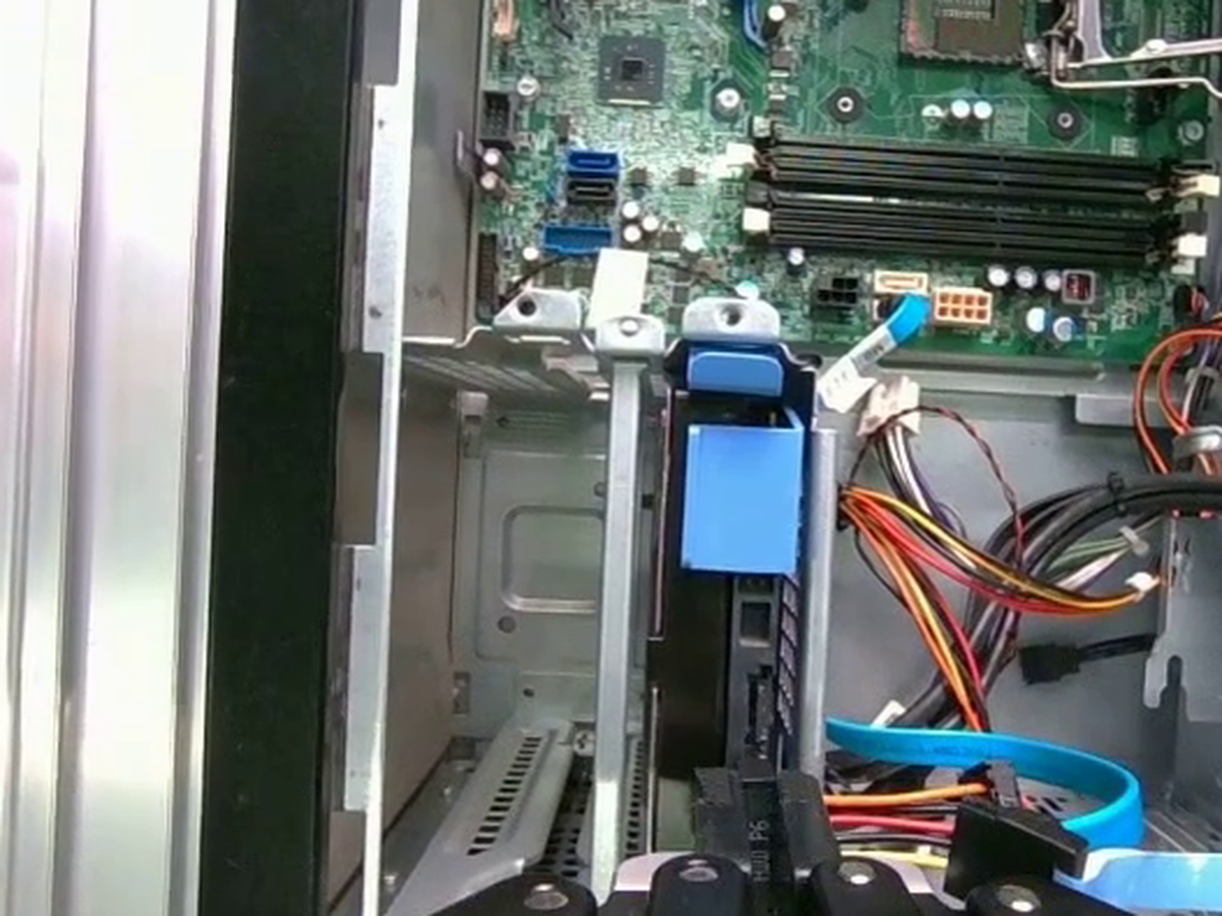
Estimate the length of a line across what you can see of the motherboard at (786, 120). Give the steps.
Real size ≈ 24.0 cm
Edges: (481, 118), (1207, 125)
Apparent size = √((1207 - 481)² + (125 - 118)²) = 726 px
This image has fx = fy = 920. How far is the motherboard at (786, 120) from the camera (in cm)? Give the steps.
Distance = focal length × real size / apparent size = 920 × 24.0 / 726 = 30.4 cm
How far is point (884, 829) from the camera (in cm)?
16.7
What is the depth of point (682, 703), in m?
0.167
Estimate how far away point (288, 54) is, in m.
0.143
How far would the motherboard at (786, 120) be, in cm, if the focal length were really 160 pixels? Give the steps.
Distance = focal length × real size / apparent size = 160 × 24.0 / 726 = 5.3 cm
